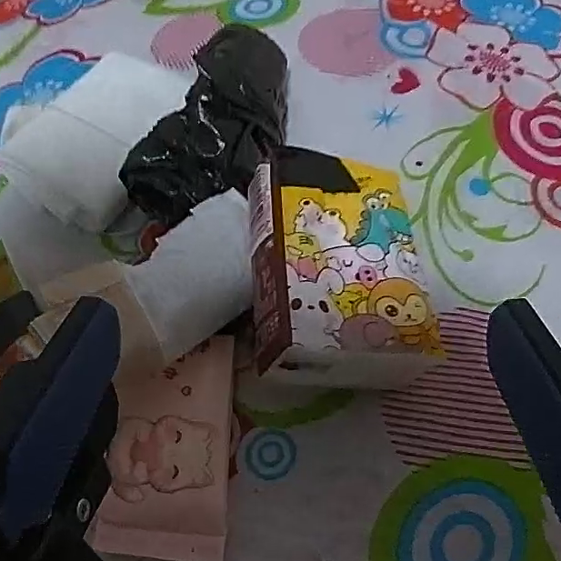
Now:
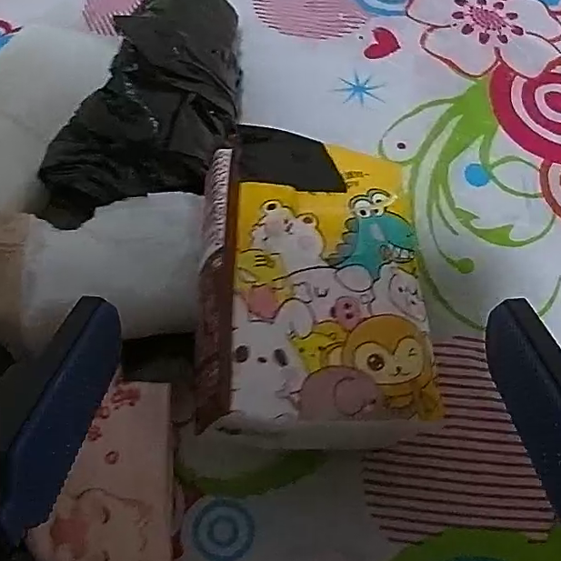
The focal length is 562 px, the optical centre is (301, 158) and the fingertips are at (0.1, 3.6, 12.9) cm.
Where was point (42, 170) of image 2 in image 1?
[122, 172]
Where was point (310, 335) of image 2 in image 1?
[342, 293]
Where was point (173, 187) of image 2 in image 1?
[229, 190]
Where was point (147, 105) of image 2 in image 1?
[217, 129]
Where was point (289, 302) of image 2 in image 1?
[325, 269]
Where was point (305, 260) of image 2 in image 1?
[333, 241]
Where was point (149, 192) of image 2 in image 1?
[215, 194]
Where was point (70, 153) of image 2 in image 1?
[149, 160]
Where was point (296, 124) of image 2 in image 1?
[330, 145]
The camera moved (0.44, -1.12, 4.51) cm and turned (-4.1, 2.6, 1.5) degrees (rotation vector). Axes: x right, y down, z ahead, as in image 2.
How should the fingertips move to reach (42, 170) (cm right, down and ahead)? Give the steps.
Match in image 1: (122, 172)
Lens distortion: too large to triangulate
Depth by eye: about 15.0 cm
Right of the camera: about -7.5 cm
Down from the camera: about 0.4 cm
Offset = (right, down, depth) - fingertips = (-7.5, 0.4, 15.0) - (0.1, 3.6, 12.9) = (-7.6, -3.2, 2.1) cm
Between the fingers? no
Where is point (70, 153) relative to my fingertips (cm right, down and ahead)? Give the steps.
Match in image 1: (149, 160)
Lens distortion: too large to triangulate
Depth by eye: about 15.2 cm
Right of the camera: about -6.7 cm
Down from the camera: about -0.1 cm
Offset = (right, down, depth) - fingertips = (-6.7, -0.1, 15.2) - (0.1, 3.6, 12.9) = (-6.8, -3.7, 2.3) cm
Between the fingers? no
